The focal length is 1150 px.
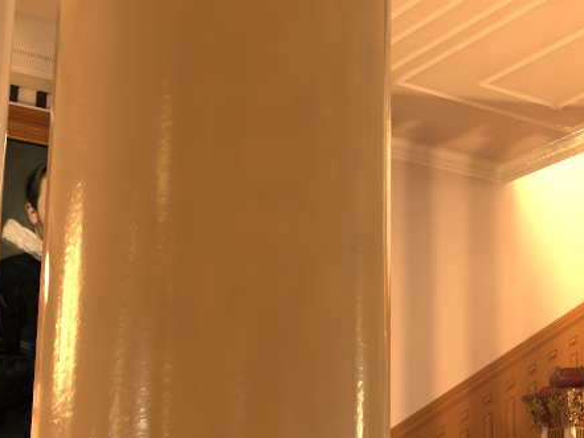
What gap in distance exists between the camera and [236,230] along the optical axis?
3.46 feet

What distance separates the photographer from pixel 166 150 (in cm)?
108

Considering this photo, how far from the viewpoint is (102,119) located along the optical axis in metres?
1.12

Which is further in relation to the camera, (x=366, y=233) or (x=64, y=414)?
(x=366, y=233)

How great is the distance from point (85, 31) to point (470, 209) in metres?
11.3

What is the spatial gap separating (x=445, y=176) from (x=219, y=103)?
444 inches

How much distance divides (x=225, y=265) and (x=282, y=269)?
2.0 inches

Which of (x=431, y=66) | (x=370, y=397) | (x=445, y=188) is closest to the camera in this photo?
(x=370, y=397)

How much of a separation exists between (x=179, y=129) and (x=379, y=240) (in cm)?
23

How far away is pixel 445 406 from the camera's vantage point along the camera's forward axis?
1149cm

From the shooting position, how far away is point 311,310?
1058mm

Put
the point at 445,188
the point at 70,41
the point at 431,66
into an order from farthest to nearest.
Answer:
1. the point at 445,188
2. the point at 431,66
3. the point at 70,41

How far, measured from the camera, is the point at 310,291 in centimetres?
106

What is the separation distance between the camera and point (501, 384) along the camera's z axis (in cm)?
1195

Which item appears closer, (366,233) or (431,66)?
(366,233)

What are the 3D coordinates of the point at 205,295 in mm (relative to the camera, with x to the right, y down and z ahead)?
(-72, 69, 1037)

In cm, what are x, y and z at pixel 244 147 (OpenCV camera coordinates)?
(-4, -6, 108)

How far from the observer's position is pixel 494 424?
11771 millimetres

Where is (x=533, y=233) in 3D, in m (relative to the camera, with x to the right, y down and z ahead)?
(2.71, 0.15, 12.70)

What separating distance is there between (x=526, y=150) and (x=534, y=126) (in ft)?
2.28

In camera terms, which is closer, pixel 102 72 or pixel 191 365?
pixel 191 365

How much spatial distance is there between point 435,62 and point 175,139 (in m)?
9.18

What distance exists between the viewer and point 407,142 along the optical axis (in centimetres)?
1200
